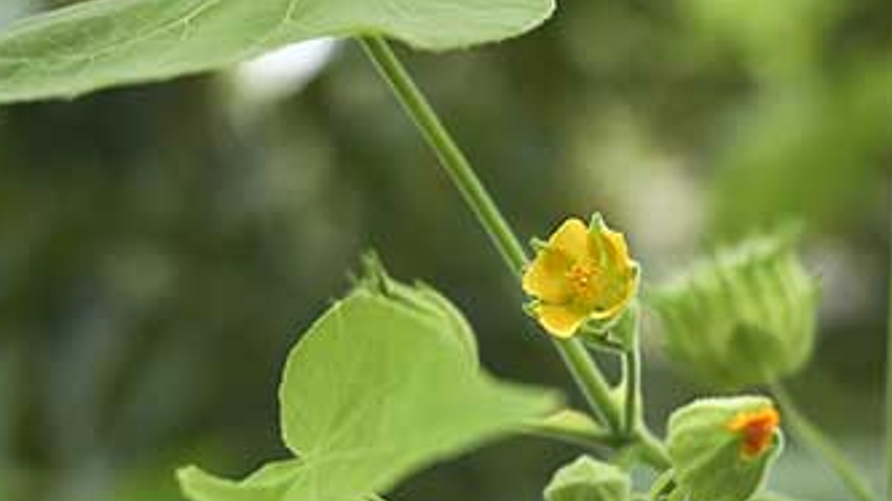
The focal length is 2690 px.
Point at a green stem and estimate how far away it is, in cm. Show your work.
Location: (486, 215)
Edges: (370, 36), (617, 427)
Apparent span = √((617 − 370)² + (427 − 36)²) = 462 px
Actual span ≈ 6.1 cm
Depth = focal length × actual span ÷ apparent span = 2690 × 6.1 ÷ 462 = 35.5 cm
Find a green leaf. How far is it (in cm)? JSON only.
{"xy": [365, 416], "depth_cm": 30.1}
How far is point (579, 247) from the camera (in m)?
0.332
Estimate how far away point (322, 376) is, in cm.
31.1
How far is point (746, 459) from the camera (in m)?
0.327
